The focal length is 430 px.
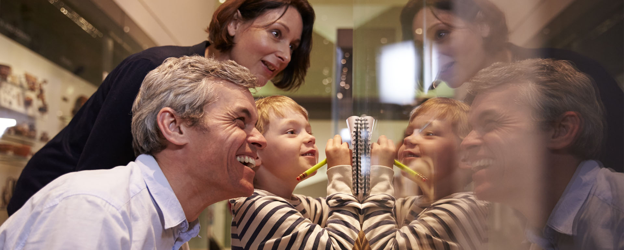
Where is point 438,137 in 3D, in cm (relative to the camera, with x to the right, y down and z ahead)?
(18, 2, 60)

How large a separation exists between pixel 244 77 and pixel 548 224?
666 mm

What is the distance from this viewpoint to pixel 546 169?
43cm

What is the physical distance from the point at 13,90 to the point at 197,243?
105 inches

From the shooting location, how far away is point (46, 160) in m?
1.08

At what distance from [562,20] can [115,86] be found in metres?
0.94

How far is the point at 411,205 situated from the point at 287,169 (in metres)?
0.36

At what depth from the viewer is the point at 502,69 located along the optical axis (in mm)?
486

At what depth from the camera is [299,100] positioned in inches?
60.6

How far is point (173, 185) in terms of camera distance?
856mm

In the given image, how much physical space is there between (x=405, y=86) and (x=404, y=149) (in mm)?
97

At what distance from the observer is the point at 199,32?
2.62 metres

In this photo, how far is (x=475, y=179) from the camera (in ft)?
1.70

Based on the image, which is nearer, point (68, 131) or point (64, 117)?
point (68, 131)

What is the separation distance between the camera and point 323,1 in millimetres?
1877

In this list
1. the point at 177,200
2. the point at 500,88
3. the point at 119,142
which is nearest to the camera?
the point at 500,88

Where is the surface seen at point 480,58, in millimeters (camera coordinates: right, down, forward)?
(200, -80, 518)

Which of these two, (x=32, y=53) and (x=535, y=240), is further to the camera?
(x=32, y=53)

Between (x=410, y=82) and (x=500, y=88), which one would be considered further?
(x=410, y=82)

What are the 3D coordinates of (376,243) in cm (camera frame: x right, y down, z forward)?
(10, 19, 69)

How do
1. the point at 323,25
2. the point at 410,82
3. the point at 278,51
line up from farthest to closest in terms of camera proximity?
the point at 323,25 → the point at 278,51 → the point at 410,82

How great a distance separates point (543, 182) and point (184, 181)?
650 millimetres

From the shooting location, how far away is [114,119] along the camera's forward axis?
3.33 feet
